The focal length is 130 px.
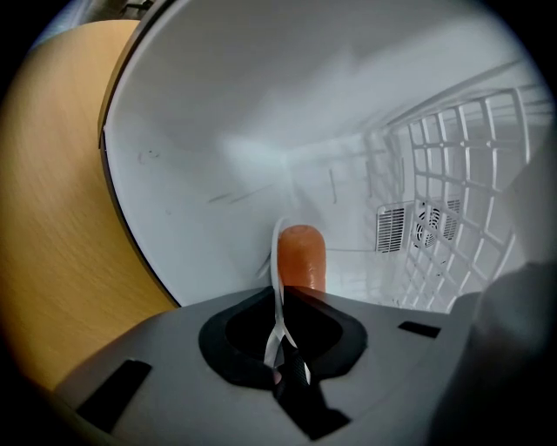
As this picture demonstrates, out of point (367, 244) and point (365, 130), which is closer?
point (365, 130)

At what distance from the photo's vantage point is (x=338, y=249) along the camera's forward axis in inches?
9.26

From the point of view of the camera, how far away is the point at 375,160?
0.159 m

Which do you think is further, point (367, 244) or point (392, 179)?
point (367, 244)

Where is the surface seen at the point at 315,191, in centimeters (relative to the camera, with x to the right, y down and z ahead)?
(5.8, -5.1, 20.4)

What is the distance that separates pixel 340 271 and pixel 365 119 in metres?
0.270

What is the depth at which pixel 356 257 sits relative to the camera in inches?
9.11

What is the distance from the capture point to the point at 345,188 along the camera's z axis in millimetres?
190

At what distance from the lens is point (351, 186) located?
0.186 m

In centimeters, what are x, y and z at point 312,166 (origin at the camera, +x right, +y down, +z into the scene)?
(5.0, -8.6, 19.0)

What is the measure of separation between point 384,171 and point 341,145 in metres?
0.077

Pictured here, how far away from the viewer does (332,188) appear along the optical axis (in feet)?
0.641

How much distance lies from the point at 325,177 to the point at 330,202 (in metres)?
0.042

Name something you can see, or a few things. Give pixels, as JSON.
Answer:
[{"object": "white plate", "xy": [275, 251]}, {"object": "orange sausage", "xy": [302, 257]}, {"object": "fan vent", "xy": [418, 227]}]

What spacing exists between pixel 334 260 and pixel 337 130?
225 millimetres

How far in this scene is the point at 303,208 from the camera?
0.725ft

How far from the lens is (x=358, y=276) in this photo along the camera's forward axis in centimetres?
24.6

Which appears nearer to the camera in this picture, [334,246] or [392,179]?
[392,179]
